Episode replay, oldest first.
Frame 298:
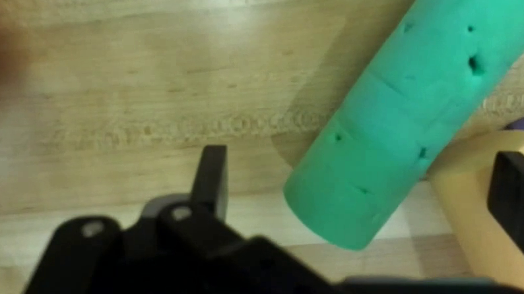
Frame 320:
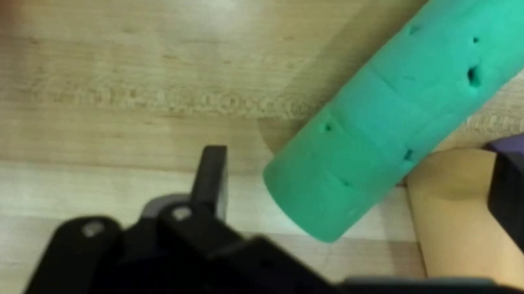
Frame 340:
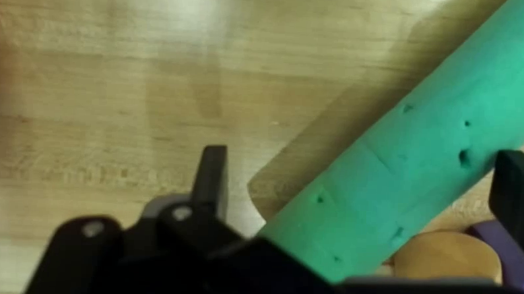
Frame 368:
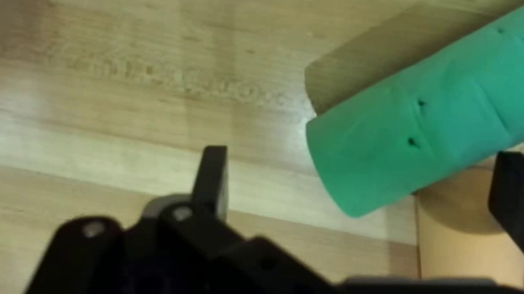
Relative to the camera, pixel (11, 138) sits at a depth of 20.1 centimeters.
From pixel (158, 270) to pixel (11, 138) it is 12.2 centimeters.
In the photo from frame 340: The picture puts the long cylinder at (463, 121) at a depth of 14.5 centimeters.
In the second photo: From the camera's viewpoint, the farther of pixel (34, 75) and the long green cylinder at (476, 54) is pixel (34, 75).
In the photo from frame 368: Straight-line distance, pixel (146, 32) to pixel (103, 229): 8.7 centimeters.
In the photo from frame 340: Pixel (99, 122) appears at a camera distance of 17.9 centimeters.
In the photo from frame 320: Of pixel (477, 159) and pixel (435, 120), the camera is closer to pixel (435, 120).
